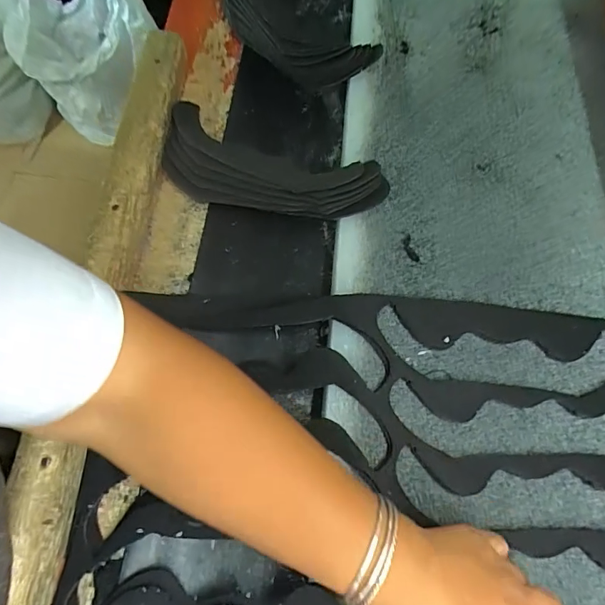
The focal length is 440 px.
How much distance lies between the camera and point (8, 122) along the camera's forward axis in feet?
4.984

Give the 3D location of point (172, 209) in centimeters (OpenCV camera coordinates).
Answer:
(-13.9, -9.9, 47.2)

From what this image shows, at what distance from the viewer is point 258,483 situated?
245mm

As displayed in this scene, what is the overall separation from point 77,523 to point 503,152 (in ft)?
1.841

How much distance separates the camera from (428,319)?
42.4cm

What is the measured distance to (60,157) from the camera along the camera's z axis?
1.588 metres

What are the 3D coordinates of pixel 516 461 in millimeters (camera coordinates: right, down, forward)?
(181, 134, 374)

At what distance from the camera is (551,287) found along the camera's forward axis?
17.70 inches

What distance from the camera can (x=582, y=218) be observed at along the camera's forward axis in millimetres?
485

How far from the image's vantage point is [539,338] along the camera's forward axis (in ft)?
1.389

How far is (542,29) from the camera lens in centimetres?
59.7

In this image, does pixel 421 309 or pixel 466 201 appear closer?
pixel 421 309

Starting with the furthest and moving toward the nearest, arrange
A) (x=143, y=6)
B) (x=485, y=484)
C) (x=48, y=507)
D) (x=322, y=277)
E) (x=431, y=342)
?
(x=143, y=6), (x=322, y=277), (x=431, y=342), (x=485, y=484), (x=48, y=507)

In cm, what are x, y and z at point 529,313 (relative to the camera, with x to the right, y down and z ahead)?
(22.0, 1.1, 43.1)

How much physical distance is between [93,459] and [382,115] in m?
0.470

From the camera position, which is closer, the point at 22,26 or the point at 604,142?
the point at 604,142

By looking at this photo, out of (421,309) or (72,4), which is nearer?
(421,309)

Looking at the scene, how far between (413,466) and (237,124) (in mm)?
447

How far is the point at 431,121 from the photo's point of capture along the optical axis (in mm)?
522

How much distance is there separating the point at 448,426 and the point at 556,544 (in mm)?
117

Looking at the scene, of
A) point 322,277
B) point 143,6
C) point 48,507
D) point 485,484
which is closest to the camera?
point 48,507

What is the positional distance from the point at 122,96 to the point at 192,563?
1374 mm

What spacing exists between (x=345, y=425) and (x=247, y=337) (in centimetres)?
12.8
